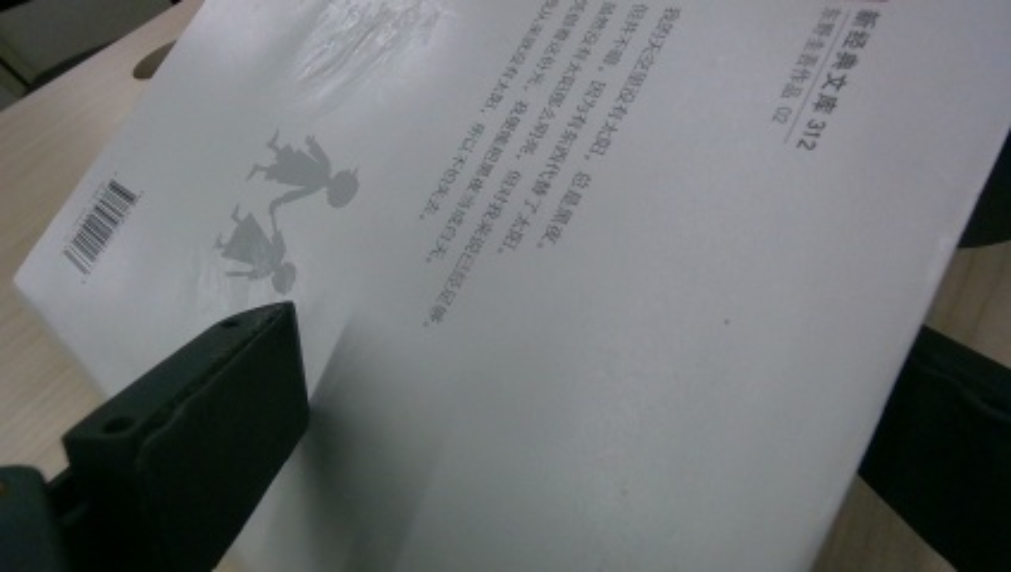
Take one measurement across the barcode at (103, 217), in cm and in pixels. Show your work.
Actual span: about 2.6 cm
Edges: (74, 263), (123, 187)
Apparent span = sqrt((123 - 74)^2 + (263 - 187)^2) = 90 px
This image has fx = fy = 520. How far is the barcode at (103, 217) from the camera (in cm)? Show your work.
Distance from the camera = focal length * actual span / apparent span = 520 * 2.6 / 90 = 15.0 cm
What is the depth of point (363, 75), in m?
0.116
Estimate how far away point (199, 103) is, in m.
0.146
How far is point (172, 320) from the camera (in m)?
0.116
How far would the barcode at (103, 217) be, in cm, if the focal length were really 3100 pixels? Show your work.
Distance from the camera = focal length * actual span / apparent span = 3100 * 2.6 / 90 = 89.6 cm
